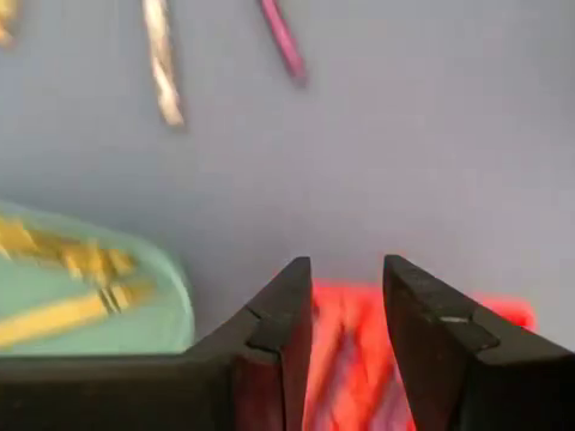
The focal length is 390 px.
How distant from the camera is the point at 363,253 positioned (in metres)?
0.21

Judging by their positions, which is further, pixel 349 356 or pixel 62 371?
pixel 349 356

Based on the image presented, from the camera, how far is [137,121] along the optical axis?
20.1 centimetres

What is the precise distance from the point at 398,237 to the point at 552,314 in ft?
0.36

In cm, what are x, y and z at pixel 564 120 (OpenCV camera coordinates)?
(16.5, -5.7, 22.2)

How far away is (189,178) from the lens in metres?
0.20

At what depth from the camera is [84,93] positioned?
198 millimetres

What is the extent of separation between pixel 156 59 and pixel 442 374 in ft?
0.63

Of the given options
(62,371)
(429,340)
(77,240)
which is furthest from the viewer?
(77,240)

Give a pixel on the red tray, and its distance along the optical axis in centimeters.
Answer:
(345, 347), 21.1 centimeters

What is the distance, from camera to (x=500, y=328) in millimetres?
65

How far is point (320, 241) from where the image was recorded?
0.21 m

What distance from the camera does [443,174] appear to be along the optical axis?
21.7cm

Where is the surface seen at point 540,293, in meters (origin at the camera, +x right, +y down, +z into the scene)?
(0.153, 0.047, 0.226)

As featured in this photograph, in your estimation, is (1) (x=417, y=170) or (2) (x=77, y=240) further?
(1) (x=417, y=170)

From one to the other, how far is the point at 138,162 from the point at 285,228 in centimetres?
8.2

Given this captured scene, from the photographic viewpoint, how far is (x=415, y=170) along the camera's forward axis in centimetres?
21.5

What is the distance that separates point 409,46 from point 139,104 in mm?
147
